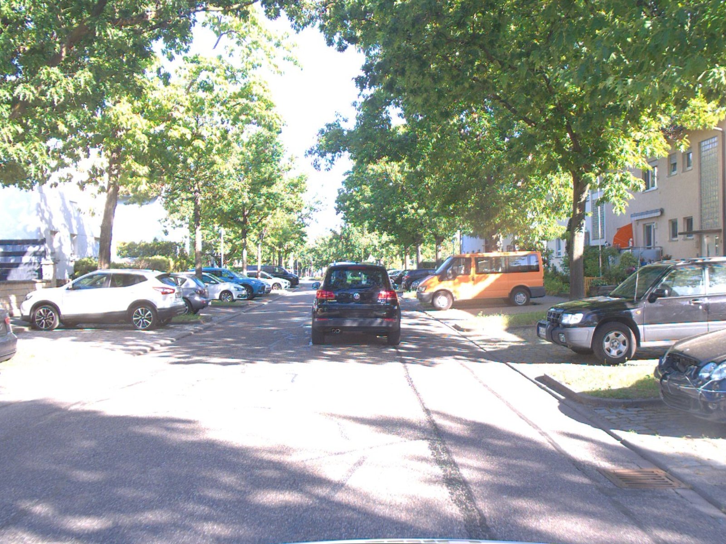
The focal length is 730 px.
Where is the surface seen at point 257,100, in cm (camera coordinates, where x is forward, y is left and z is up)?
(2500, 359, 555)

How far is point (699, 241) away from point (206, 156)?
20.0 m

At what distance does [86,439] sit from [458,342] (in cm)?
940

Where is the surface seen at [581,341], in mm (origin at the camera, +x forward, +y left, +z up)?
(11492, -3450, -1041)

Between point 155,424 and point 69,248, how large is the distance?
30.6 metres

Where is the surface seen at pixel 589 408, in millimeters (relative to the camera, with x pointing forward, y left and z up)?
(8108, -2528, -1450)

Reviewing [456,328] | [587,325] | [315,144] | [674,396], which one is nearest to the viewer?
[674,396]

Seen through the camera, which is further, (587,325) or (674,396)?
(587,325)

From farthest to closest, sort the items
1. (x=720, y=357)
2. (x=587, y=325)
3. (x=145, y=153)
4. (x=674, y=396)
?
(x=145, y=153), (x=587, y=325), (x=674, y=396), (x=720, y=357)

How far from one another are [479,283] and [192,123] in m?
12.4

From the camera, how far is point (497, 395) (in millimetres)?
8906

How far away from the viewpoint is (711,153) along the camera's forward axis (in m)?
28.7

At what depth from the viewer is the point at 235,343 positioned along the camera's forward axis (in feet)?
50.7

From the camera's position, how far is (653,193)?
34.0 meters

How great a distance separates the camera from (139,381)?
10.6m

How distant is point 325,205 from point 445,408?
7102 centimetres

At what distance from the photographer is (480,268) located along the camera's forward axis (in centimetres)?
2738

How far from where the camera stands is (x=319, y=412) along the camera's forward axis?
25.6ft

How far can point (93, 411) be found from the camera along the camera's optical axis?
839 cm

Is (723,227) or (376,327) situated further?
(723,227)

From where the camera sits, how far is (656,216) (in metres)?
33.7

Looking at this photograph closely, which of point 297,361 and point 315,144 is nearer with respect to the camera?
point 297,361

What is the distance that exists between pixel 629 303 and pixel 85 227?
32089 mm
